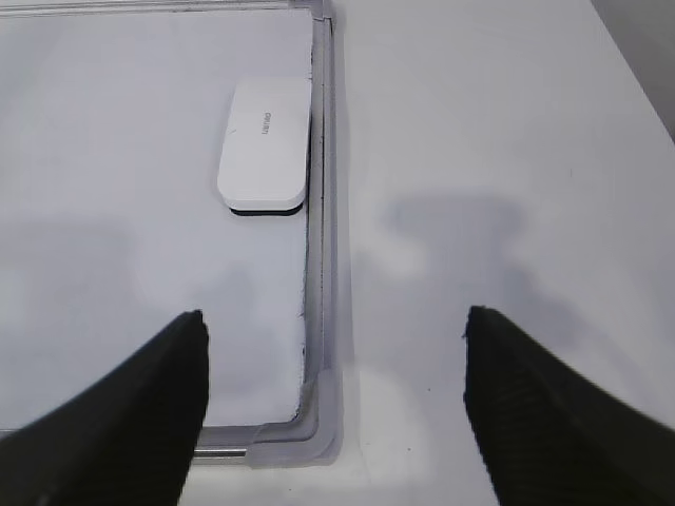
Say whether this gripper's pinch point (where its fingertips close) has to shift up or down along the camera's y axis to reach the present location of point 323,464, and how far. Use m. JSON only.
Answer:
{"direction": "down", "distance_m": 0.098}

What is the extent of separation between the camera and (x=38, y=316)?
330mm

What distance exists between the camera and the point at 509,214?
1.248 ft

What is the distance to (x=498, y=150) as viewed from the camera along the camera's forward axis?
41.8cm

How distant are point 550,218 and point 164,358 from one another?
1.116 feet

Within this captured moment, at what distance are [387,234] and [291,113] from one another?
12.2 cm

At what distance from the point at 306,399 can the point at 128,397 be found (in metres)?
0.220

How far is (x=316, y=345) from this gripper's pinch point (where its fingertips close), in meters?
0.196

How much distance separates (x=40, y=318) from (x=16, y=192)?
11.9 centimetres

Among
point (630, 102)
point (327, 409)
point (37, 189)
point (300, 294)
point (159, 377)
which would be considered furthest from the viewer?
point (630, 102)

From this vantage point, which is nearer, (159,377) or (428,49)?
(159,377)

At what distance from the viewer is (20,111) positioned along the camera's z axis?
1.462 ft

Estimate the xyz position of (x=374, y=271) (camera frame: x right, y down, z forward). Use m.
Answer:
(0.024, 0.026, 0.353)

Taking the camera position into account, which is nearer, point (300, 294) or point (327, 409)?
point (327, 409)

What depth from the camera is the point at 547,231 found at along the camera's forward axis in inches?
14.61

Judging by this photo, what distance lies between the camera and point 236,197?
14.04 inches

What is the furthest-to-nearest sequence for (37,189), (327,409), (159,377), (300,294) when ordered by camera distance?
(37,189) → (300,294) → (327,409) → (159,377)

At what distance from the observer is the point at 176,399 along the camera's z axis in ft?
0.321

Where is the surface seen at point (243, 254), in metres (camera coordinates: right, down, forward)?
(-0.067, 0.014, 0.356)

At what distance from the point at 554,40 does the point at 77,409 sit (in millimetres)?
533

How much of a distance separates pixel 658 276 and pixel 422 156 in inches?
7.28

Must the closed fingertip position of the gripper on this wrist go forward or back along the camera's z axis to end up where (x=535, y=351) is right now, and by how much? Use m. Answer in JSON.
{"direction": "back", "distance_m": 0.024}

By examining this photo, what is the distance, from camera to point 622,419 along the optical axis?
0.076 metres

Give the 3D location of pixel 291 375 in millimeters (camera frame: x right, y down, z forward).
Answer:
(-28, 83, 303)

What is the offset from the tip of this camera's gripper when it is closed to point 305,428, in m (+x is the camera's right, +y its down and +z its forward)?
(-0.017, 0.080, 0.159)

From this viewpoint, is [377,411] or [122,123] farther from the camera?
[122,123]

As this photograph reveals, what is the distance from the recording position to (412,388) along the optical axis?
0.306m
